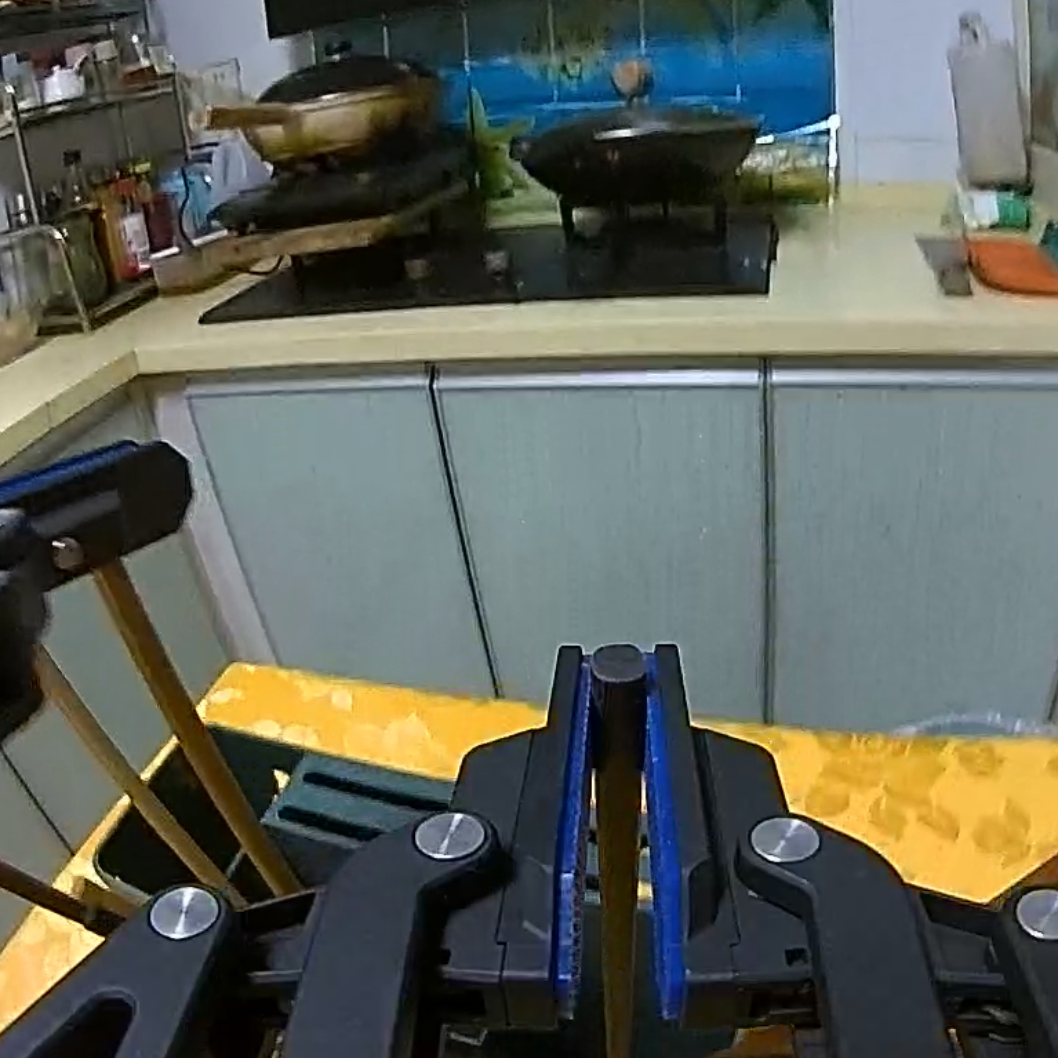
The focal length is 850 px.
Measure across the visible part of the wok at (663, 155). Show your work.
Actual size ~ 27.9 cm
Opposite edges: (519, 161), (748, 152)
Size in the image = sqrt((748 - 519)**2 + (161 - 152)**2) = 229 px
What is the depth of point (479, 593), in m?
1.056
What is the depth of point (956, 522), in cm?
87.8
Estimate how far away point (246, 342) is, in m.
0.946
